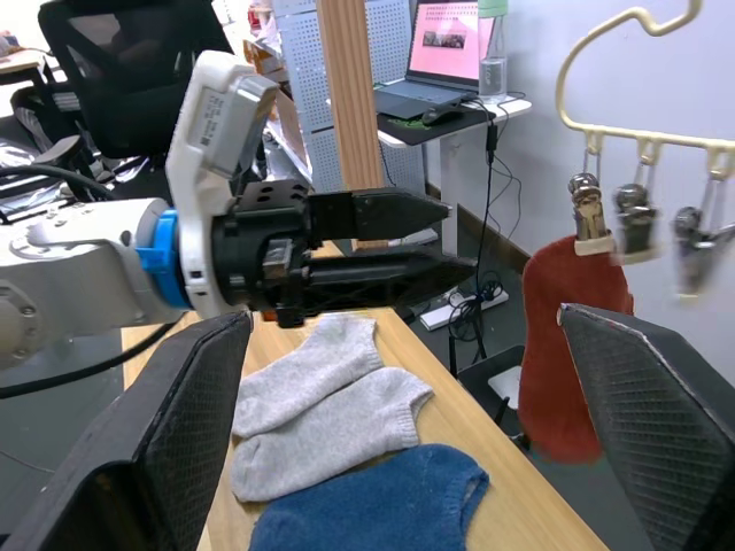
Q1. Please verify whether the lens is less than 4 cm from point (169, 386).
A1. No

Q2. Please verify whether the lens is less than 63 cm from point (67, 67).
A2. No

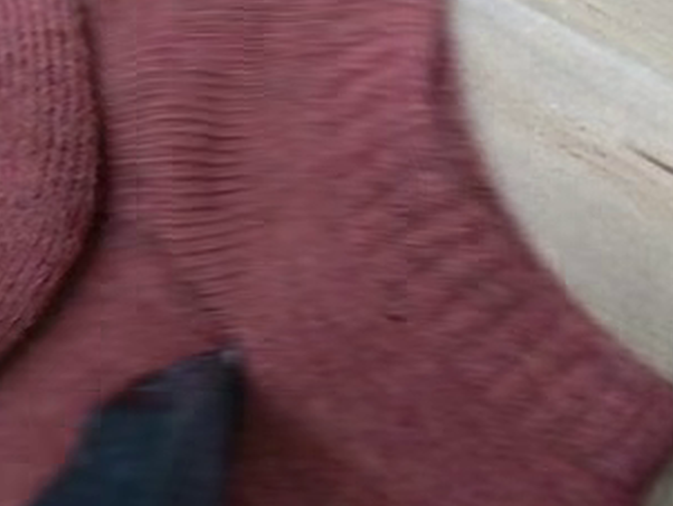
Q3. Please verify whether the lens is less than 8 cm from point (591, 218).
A3. No

Q4. Please verify whether the lens is less than 26 cm from point (150, 92).
A4. Yes

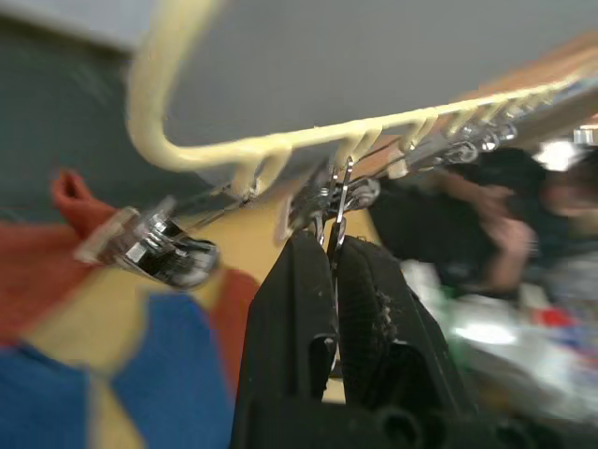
Q5. Please verify whether the lens is less than 70 cm from point (147, 333).
A5. Yes

Q6. Please verify whether the lens is less than 12 cm from point (112, 398).
A6. No

